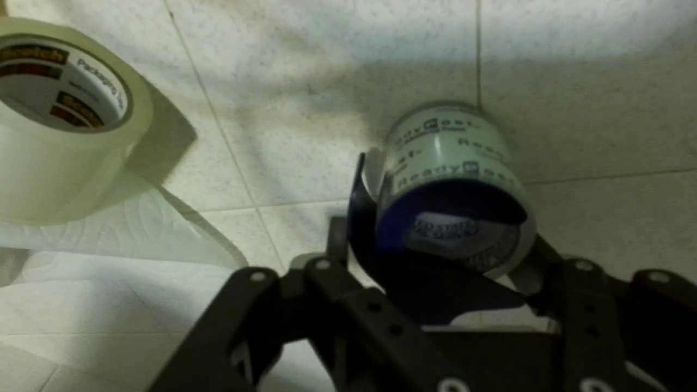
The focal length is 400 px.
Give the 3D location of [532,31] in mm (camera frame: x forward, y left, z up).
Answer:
(137, -62, 57)

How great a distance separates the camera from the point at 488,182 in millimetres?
115

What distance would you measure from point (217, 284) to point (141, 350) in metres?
0.125

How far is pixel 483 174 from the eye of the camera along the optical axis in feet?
0.379

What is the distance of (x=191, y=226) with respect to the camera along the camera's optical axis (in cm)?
20.2

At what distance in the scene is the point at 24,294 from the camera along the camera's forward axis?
27.9cm

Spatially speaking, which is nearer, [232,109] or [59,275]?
[232,109]

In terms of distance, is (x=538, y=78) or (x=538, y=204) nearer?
(x=538, y=78)

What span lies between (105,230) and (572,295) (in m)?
0.176

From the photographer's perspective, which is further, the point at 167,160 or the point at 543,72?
the point at 167,160

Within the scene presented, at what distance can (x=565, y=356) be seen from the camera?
0.077 meters

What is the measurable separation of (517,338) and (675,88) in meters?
0.117

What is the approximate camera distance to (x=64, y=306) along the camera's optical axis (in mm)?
284

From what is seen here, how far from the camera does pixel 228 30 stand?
5.82 inches

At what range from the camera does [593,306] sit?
95 millimetres

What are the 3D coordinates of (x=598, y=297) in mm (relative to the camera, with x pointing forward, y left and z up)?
(99, -61, -25)

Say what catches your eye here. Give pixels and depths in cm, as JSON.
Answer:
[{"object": "dark dispenser guard", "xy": [435, 292], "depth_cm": 14.7}]

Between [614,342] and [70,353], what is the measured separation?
0.390 meters
